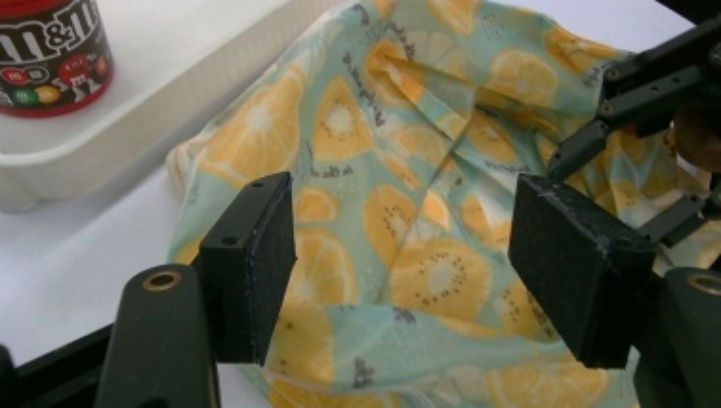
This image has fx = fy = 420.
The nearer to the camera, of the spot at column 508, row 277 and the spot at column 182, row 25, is the spot at column 508, row 277.
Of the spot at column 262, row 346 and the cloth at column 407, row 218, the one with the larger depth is the cloth at column 407, row 218.
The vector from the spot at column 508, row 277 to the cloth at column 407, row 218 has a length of 55 mm.
